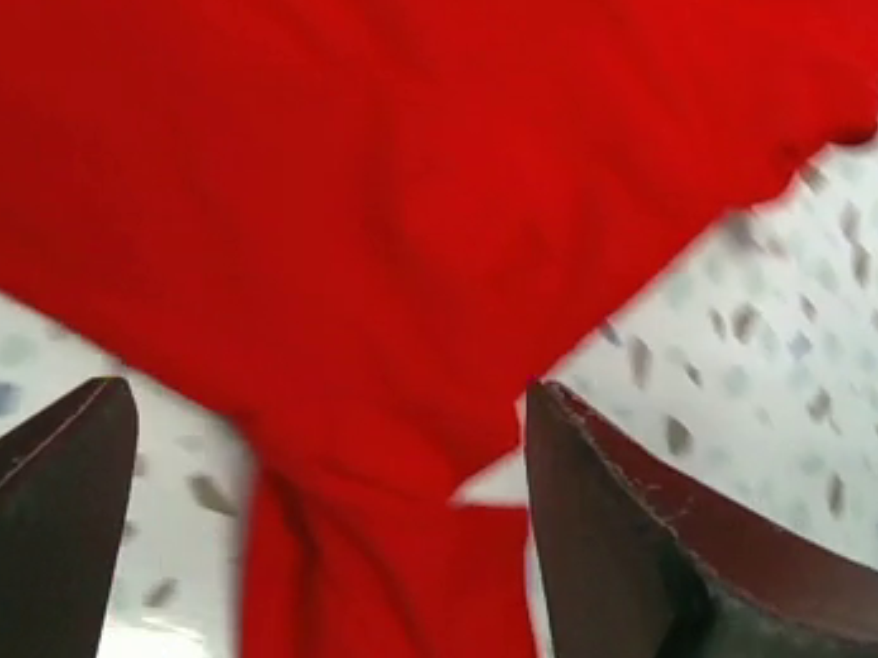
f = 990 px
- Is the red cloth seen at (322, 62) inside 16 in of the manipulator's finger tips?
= Yep.
